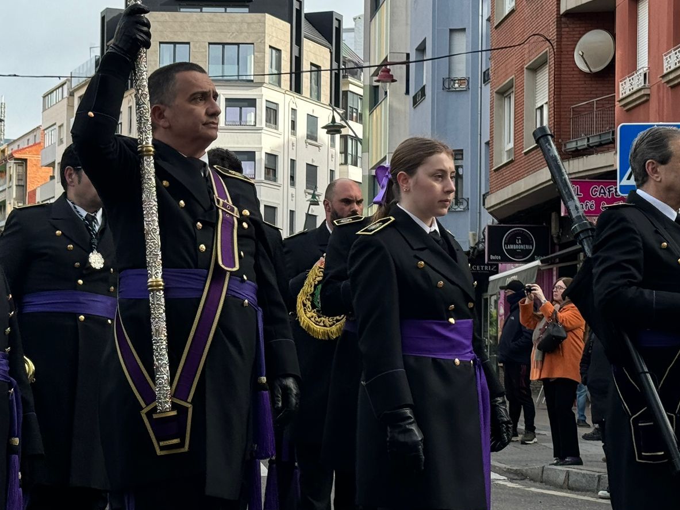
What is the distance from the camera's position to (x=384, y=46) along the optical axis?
2102 inches

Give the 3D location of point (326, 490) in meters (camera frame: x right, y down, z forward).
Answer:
(-0.08, 1.33, 8.85)

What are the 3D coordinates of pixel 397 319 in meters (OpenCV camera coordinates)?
(0.22, 0.24, 5.91)

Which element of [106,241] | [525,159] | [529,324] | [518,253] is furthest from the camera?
[525,159]

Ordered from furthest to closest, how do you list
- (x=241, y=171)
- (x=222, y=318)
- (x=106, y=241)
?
(x=106, y=241), (x=241, y=171), (x=222, y=318)

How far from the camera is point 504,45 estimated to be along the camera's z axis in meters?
34.8

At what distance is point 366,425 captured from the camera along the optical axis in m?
6.11

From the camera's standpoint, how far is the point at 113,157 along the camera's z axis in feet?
16.8

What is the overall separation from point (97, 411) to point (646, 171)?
279cm

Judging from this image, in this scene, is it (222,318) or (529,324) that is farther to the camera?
(529,324)

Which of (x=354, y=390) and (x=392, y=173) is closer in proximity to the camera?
(x=392, y=173)

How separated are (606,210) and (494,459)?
33.7ft

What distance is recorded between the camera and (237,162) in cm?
726

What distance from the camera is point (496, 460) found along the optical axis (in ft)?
53.4

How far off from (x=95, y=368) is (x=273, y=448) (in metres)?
2.15

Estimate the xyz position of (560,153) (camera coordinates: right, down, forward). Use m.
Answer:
(4.42, -2.04, 31.47)

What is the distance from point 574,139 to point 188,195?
25132 millimetres

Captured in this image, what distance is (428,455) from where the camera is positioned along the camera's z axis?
5.88 m

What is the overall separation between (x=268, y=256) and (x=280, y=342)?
0.33 meters

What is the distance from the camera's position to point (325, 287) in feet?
24.1

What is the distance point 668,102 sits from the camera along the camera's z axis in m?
24.8

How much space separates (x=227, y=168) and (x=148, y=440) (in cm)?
163

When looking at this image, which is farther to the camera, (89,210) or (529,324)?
(529,324)
